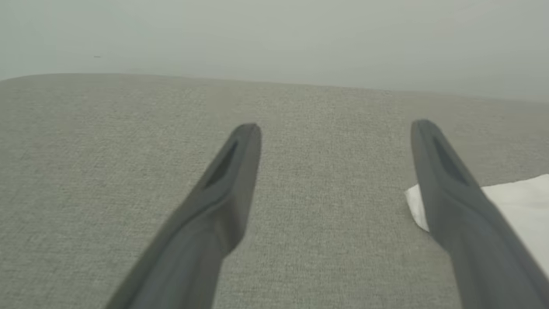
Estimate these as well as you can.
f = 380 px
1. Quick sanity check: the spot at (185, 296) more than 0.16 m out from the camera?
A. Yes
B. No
B.
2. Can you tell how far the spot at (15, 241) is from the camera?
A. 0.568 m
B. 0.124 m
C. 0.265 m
C.
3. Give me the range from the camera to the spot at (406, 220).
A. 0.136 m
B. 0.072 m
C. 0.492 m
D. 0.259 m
D.
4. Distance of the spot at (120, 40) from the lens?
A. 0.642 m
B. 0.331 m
A.
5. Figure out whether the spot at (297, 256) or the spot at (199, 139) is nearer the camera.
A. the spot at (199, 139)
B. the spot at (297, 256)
B.
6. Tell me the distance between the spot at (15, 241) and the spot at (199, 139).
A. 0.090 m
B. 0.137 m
B.
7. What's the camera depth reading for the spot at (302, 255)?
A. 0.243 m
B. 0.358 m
A.
